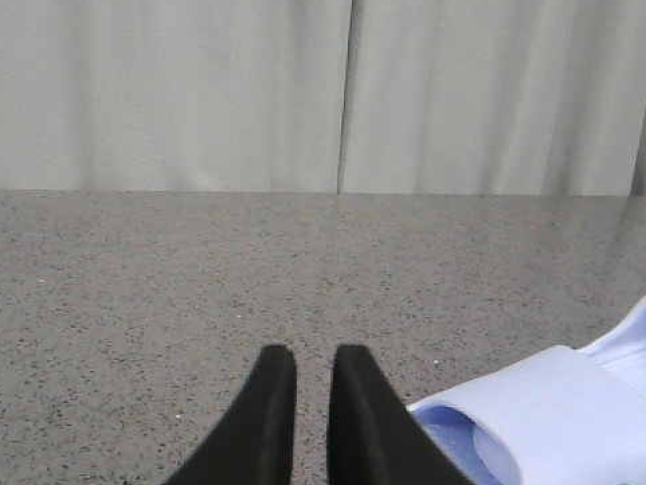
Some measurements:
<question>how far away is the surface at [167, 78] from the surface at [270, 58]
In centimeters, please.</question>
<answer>about 10.0 centimeters</answer>
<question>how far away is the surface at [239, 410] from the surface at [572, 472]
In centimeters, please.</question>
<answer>about 20.6 centimeters</answer>
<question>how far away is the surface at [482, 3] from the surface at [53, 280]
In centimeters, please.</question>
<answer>about 51.6 centimeters</answer>
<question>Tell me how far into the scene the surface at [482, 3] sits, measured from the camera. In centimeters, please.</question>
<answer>about 69.9 centimeters</answer>
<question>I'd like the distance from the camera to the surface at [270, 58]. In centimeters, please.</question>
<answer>about 62.8 centimeters</answer>
